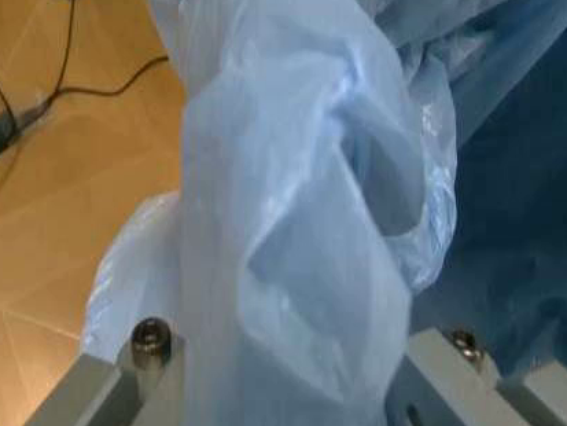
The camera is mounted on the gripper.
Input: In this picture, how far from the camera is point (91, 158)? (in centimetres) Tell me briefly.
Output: In camera coordinates, point (91, 158) has a depth of 99.7 centimetres.
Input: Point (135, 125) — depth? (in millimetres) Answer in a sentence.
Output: From where the picture was taken, point (135, 125) is about 1076 millimetres away.
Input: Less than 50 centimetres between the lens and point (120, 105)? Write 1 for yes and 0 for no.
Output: 0
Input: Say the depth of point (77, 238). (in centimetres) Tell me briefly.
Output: The depth of point (77, 238) is 91.9 centimetres.
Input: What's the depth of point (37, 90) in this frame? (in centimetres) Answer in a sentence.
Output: In this image, the depth of point (37, 90) is roughly 100.9 centimetres.
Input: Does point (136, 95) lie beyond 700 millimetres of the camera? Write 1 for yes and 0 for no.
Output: 1
